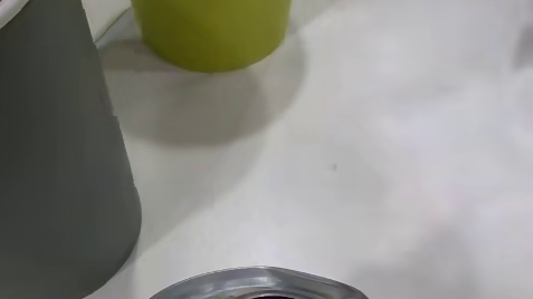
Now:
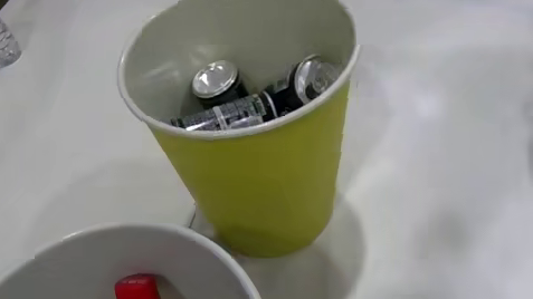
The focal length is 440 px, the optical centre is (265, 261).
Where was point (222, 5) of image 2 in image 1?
out of view
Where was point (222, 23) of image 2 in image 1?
out of view
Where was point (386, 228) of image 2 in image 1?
[333, 71]
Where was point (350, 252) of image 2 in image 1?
[285, 85]
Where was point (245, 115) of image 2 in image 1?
out of view
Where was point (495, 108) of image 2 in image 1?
out of view
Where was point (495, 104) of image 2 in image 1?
out of view
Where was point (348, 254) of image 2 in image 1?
[281, 87]
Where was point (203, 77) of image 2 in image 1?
out of view
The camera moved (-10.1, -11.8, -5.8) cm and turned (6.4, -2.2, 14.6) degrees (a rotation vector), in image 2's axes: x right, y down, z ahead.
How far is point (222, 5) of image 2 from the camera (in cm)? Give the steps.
Same point in image 1: out of view, so can't triangulate
Estimated depth ≈ 42.7 cm
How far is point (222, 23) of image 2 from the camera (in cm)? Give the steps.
Same point in image 1: out of view, so can't triangulate
Estimated depth ≈ 44.0 cm
